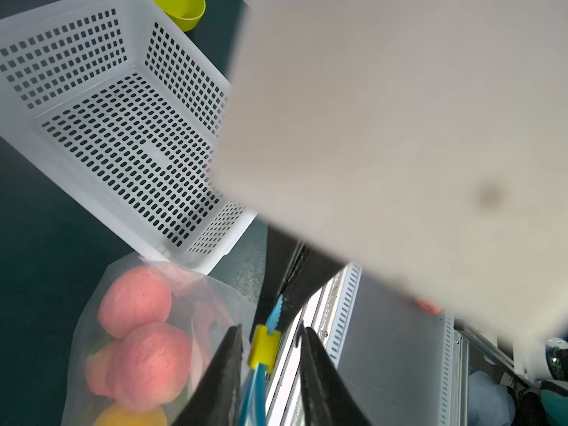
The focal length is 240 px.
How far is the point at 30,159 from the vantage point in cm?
23.4

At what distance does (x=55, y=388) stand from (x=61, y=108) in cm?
34.5

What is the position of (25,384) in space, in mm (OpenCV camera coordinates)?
(-298, 186, 266)

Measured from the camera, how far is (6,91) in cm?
25.2

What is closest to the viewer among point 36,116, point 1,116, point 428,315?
point 1,116

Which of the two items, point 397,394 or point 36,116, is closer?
point 36,116

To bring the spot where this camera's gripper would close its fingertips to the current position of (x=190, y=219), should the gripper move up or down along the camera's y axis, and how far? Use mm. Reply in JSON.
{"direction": "up", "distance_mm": 39}

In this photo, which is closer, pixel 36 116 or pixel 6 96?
pixel 6 96

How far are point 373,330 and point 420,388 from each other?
0.20 m

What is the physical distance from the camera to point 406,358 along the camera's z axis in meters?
0.60

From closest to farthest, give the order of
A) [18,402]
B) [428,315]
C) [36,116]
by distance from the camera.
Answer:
[18,402]
[36,116]
[428,315]

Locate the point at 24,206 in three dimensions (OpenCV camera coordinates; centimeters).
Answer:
(-33.7, -0.8, 29.4)

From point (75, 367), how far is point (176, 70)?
1.385 ft

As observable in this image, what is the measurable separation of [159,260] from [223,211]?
0.15 m

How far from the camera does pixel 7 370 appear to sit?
0.26 metres

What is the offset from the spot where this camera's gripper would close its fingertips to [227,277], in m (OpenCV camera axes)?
(-0.096, 0.056, 0.316)

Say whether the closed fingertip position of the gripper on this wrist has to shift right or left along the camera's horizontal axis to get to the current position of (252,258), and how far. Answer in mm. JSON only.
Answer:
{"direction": "left", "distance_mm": 56}

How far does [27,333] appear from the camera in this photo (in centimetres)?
27.5

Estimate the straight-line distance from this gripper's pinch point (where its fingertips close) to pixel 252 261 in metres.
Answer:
0.35

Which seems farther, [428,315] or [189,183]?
[428,315]

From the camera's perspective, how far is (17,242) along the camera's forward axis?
28.5 centimetres

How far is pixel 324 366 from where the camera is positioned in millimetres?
73

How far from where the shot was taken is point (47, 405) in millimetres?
272

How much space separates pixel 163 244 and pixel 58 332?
15.4 centimetres

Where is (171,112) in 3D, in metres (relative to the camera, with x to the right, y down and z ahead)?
(-0.205, -0.172, 0.423)

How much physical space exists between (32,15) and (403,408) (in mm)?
889

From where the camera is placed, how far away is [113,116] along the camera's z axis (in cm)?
37.1
